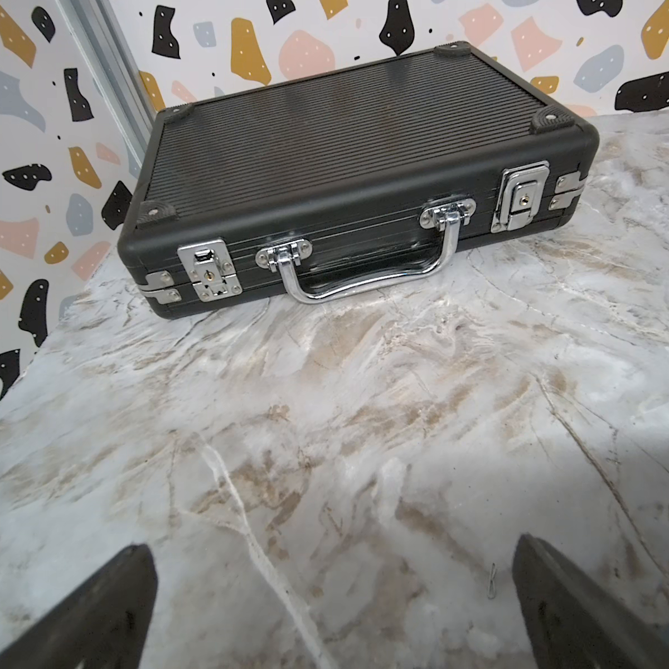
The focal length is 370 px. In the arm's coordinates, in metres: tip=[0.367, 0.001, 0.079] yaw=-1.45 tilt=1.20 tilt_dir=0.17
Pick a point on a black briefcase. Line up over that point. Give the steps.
Black briefcase: at (355, 162)
Spot straight below the gripper: (359, 606)
Gap right in the picture ≈ 0.012 m
Gap up in the picture ≈ 0.208 m
Picture right, in the arm's axes = (cos(yaw), sin(yaw)) = (cos(-1.45), sin(-1.45)) = (0.121, -0.993)
Picture up, in the arm's axes = (-sin(yaw), cos(yaw)) = (0.993, 0.121)
Move = gap right · picture right + gap up · picture up = 0.012 · (0.121, -0.993) + 0.208 · (0.993, 0.121) = (0.208, 0.013) m
Goal = tip + move = (0.367, 0.001) + (0.208, 0.013) = (0.575, 0.014) m
Length of the move = √(0.208² + 0.013²) = 0.208 m
Already lined up (within 0.02 m)? 0.208 ≥ 0.02, so no
